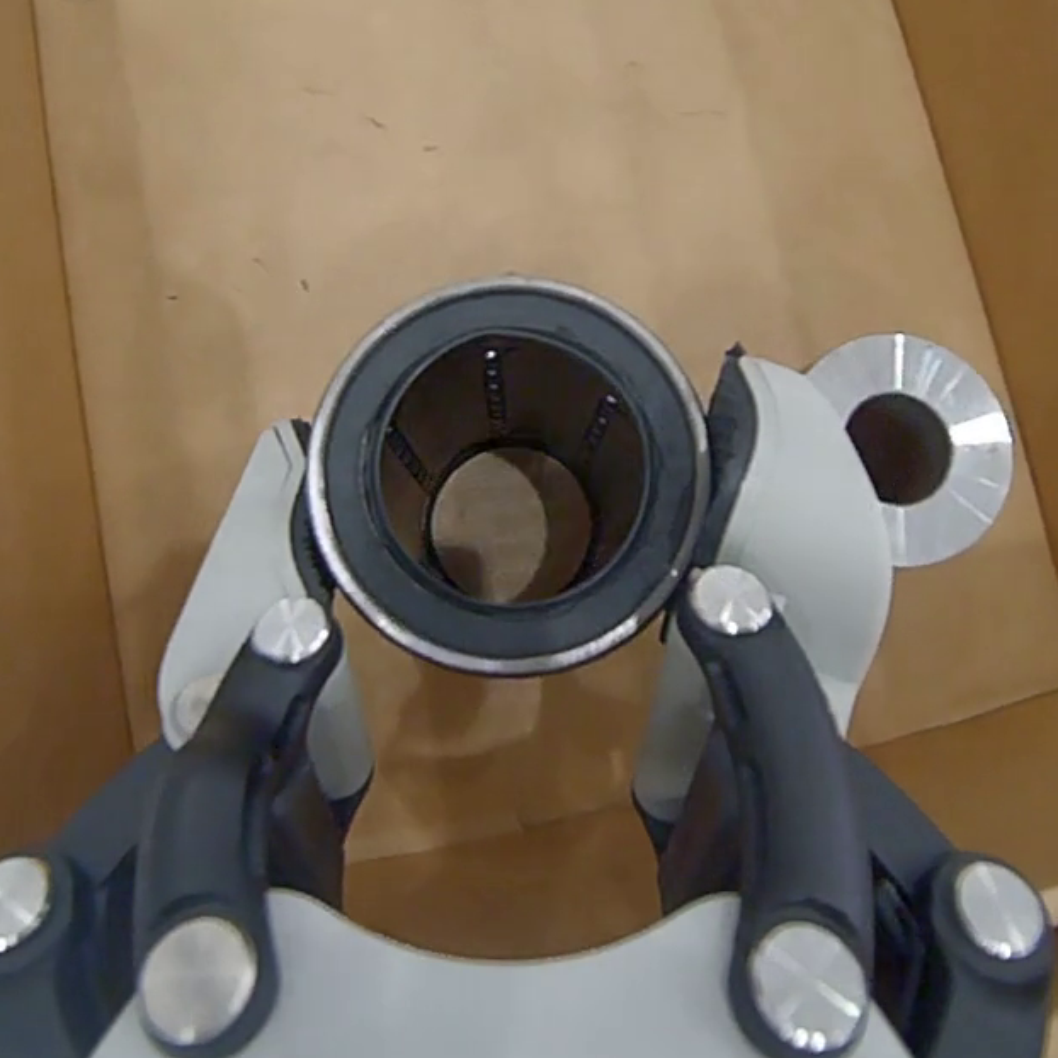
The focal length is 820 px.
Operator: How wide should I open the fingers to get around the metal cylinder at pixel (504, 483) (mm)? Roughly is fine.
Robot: 51
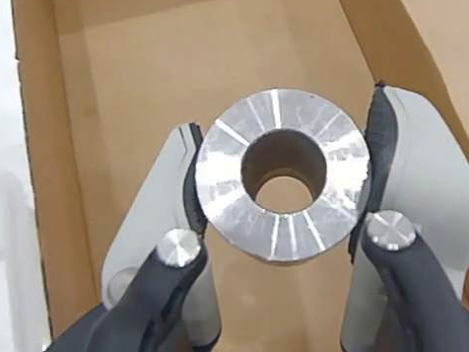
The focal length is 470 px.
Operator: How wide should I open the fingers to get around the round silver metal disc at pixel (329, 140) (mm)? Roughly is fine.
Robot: 38
